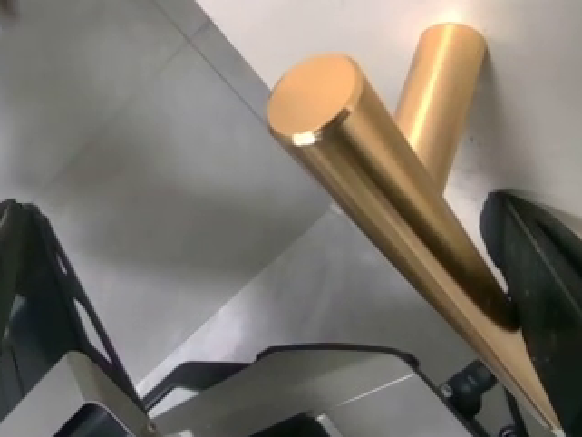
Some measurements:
Question: distance camera the point at (211,341)
Use a full sentence.
Answer: The image puts the point at (211,341) at a depth of 1008 mm.

Question: distance camera the point at (153,84)
Use a full sentence.
Answer: The image puts the point at (153,84) at a depth of 680 mm.

Question: distance camera the point at (107,243)
Use a full sentence.
Answer: The image puts the point at (107,243) at a depth of 817 mm.

Question: distance camera the point at (260,196)
Use a full sentence.
Answer: The image puts the point at (260,196) at a depth of 870 mm.

Question: distance camera the point at (127,211)
Use a full sentence.
Answer: The image puts the point at (127,211) at a depth of 789 mm.

